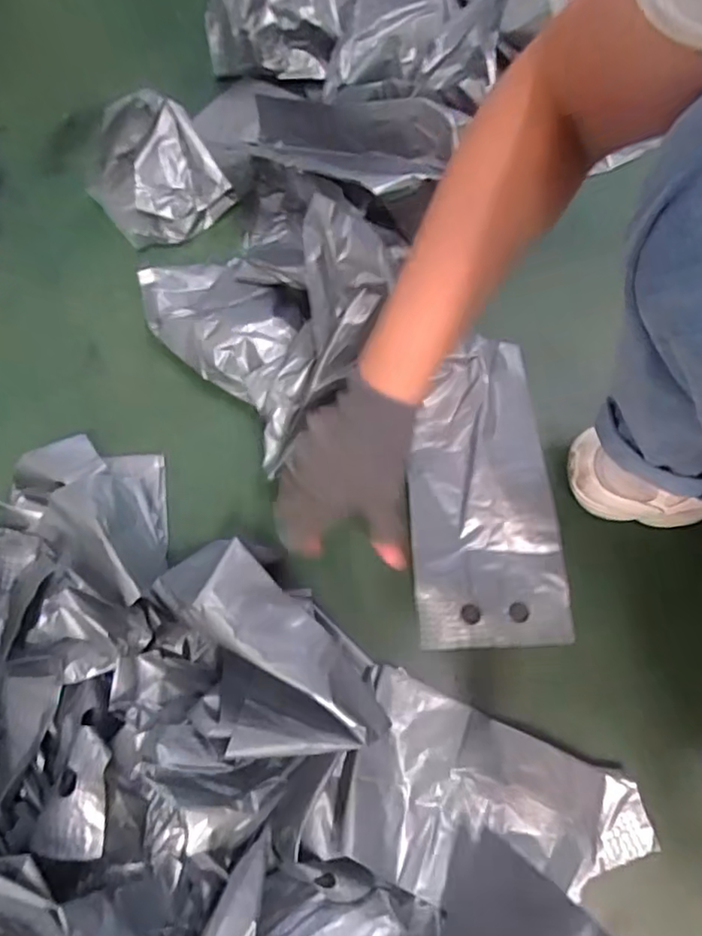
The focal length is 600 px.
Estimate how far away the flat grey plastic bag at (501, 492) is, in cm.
57.5
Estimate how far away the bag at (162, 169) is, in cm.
64.8
